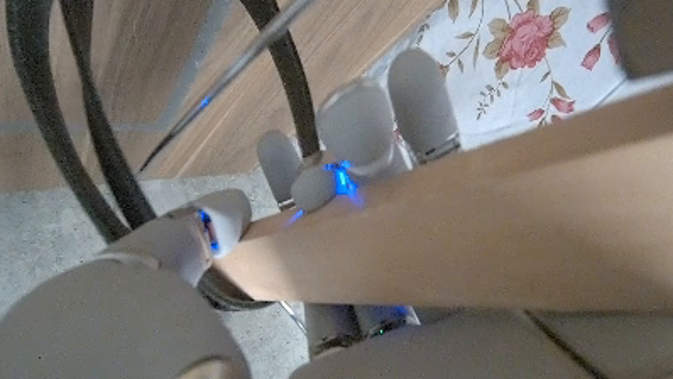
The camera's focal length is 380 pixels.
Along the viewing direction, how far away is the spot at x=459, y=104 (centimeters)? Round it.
around 51 cm
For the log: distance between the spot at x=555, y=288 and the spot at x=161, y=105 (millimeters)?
around 549 mm
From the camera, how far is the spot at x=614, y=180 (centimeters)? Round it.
around 5 cm
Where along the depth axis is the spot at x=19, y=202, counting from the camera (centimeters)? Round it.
around 63 cm
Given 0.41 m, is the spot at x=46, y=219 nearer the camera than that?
no
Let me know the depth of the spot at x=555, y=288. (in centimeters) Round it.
around 6 cm
